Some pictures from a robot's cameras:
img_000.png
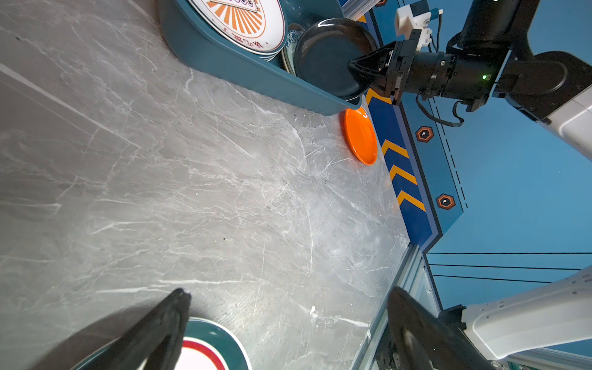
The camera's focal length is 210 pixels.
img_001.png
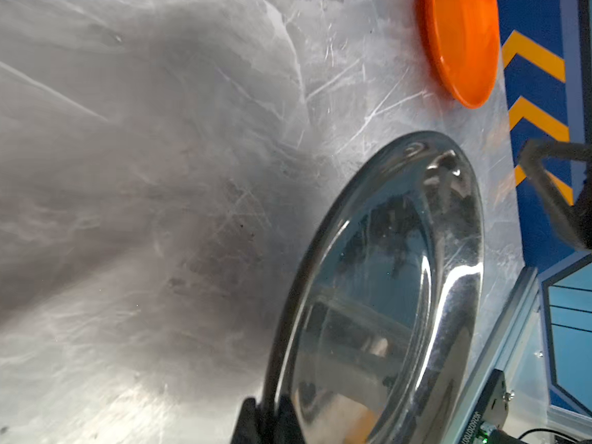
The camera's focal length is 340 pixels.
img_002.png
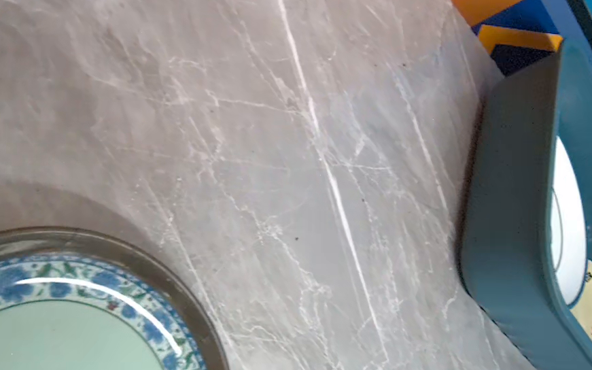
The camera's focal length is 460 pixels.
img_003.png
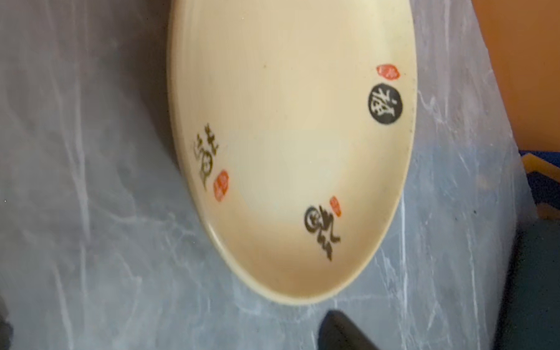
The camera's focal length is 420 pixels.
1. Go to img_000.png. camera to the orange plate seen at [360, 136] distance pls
roughly 0.531 m
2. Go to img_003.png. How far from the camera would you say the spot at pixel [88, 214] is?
roughly 0.107 m
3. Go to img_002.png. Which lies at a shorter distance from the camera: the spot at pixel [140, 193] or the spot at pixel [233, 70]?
the spot at pixel [140, 193]
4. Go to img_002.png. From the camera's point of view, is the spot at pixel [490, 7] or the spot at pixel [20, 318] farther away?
the spot at pixel [490, 7]
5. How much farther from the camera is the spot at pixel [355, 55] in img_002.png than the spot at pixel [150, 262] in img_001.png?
0.206 m
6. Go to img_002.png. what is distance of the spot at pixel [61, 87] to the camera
roughly 0.189 m
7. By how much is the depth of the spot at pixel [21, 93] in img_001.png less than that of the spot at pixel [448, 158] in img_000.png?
0.480 m
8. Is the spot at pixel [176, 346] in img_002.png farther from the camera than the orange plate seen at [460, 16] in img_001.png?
no
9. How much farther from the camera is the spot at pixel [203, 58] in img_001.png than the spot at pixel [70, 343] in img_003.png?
0.049 m
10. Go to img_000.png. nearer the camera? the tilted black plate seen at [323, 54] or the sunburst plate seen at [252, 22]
the sunburst plate
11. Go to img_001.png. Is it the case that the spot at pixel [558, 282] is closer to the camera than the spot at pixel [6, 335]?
no
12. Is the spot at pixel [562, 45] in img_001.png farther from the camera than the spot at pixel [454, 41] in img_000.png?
yes
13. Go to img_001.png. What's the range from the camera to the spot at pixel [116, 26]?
roughly 0.130 m
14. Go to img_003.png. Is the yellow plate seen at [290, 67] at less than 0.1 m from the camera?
no
